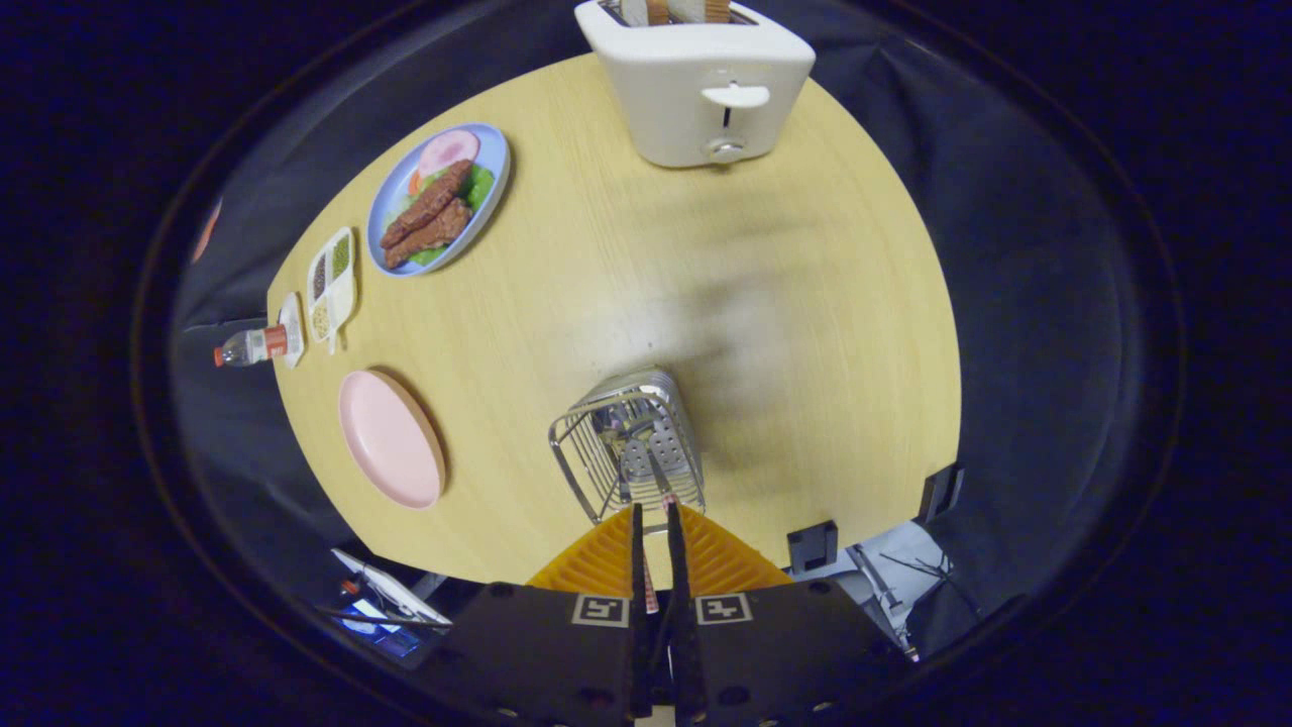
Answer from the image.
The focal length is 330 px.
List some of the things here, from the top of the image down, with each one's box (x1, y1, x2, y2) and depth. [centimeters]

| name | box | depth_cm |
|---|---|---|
| brown cooked meat | [380, 160, 472, 249] | 21.1 |
| brown cooked meat | [385, 198, 471, 269] | 22.1 |

